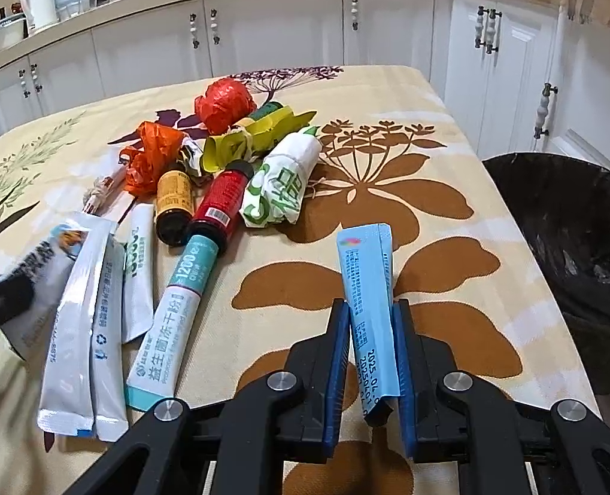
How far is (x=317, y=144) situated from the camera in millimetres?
238

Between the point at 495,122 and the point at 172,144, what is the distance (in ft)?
2.794

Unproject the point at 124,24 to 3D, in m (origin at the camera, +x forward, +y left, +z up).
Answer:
(0.984, 0.660, 0.727)

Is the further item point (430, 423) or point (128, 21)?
point (128, 21)

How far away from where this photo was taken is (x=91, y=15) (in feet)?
3.070

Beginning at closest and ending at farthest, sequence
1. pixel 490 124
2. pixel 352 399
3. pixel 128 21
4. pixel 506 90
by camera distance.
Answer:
pixel 352 399
pixel 506 90
pixel 490 124
pixel 128 21

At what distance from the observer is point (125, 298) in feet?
0.560

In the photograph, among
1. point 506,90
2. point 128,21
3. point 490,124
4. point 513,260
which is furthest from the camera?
point 128,21

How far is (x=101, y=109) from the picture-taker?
46.6 centimetres

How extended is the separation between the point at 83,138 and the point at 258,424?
43.8 centimetres

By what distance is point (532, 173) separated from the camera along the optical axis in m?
0.381

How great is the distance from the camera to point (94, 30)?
986mm

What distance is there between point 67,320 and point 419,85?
389 millimetres

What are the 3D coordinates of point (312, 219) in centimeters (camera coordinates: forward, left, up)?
(21.2, -0.4, 1.6)

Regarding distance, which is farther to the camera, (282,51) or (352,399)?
(282,51)

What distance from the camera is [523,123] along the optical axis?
2.243 ft

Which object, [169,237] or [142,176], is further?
[142,176]

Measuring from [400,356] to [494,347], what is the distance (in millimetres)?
67

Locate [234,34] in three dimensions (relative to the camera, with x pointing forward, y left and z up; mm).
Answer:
(1038, 254, 674)

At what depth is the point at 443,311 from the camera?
0.499ft

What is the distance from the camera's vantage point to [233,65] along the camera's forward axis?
43.74 inches

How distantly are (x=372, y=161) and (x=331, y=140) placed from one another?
0.047 metres

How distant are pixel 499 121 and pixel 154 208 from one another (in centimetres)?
87.0
